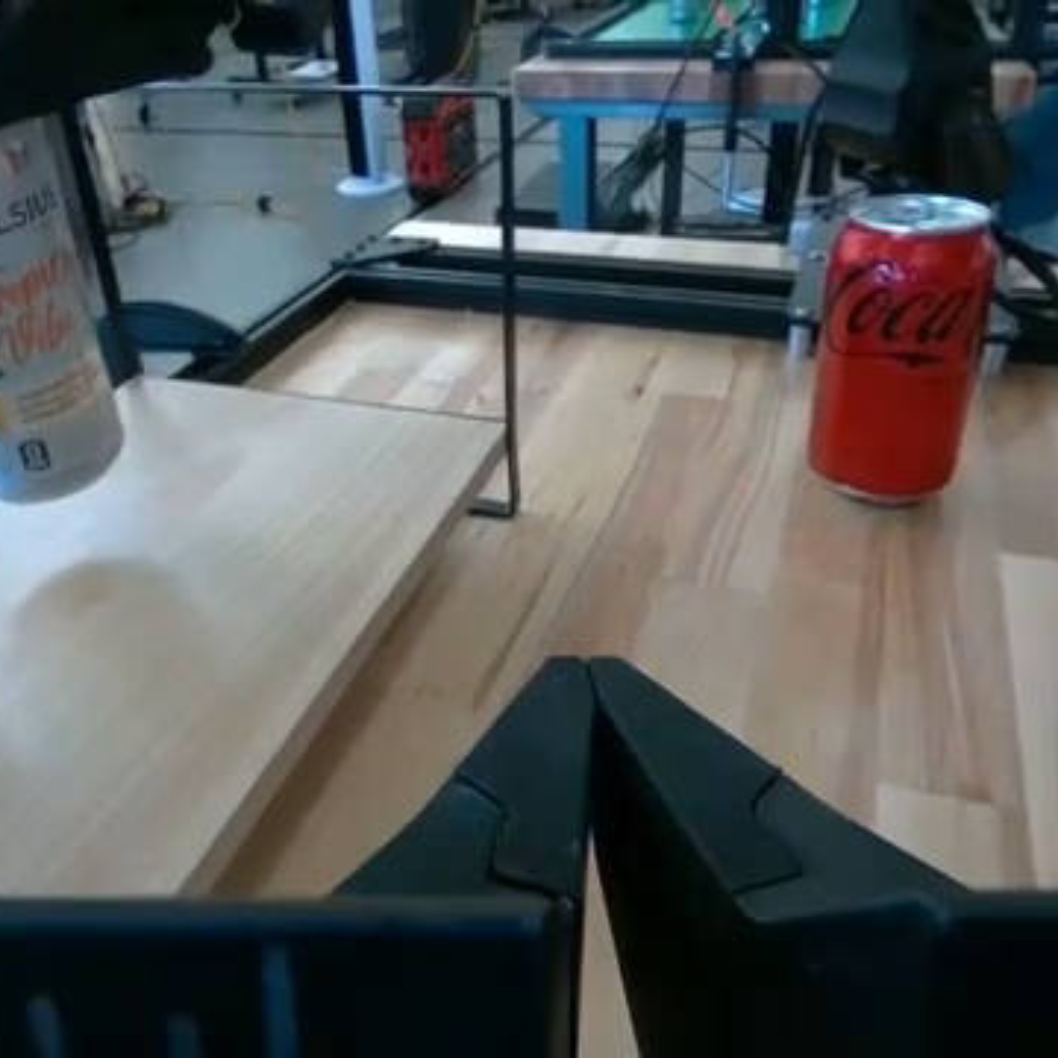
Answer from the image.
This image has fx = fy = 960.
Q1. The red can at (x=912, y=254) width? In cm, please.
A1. Close to 6.3 cm.

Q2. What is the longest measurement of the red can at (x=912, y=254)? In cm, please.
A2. Somewhere around 12.8 cm.

